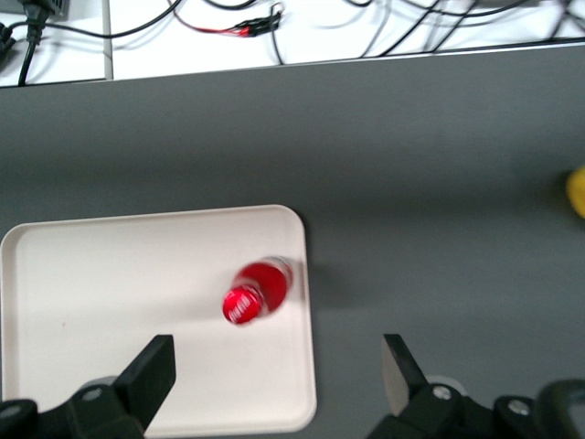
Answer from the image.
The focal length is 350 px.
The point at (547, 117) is 0 mm above the tabletop.
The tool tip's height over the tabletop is 273 mm.
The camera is 430 mm above the tabletop.
